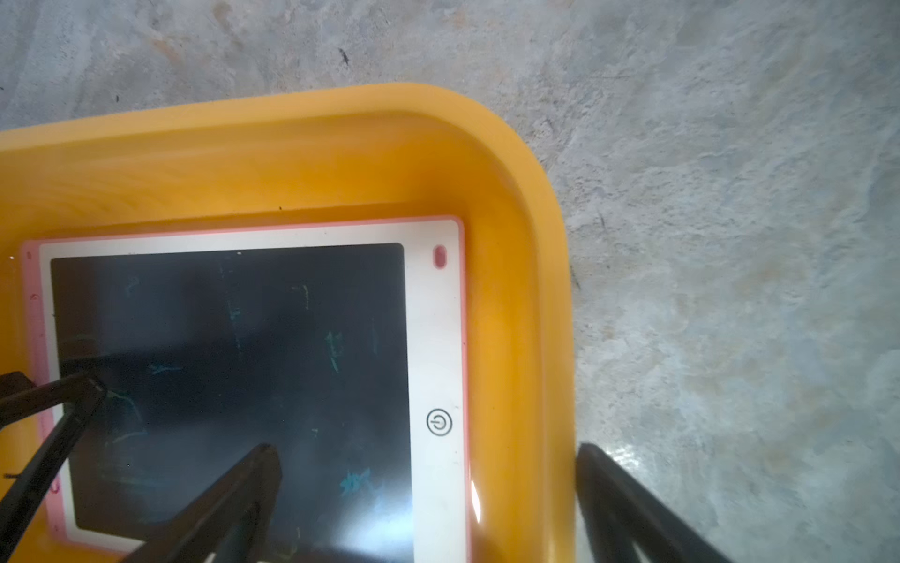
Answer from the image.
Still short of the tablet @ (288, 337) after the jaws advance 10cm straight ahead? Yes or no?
No
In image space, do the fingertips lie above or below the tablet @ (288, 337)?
Below
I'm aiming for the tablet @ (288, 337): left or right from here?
Left
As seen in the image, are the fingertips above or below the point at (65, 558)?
Above
